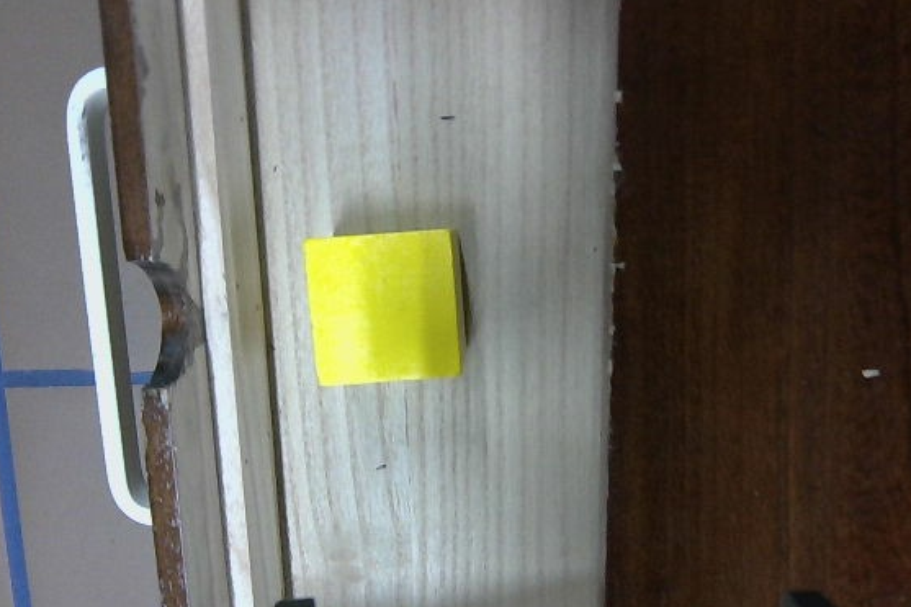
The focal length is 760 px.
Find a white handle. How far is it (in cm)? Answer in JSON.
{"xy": [85, 107], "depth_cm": 25.8}
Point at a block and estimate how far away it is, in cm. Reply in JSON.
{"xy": [385, 292], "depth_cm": 25.0}
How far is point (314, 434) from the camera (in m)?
0.309
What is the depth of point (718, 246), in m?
0.212
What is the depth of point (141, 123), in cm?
22.2
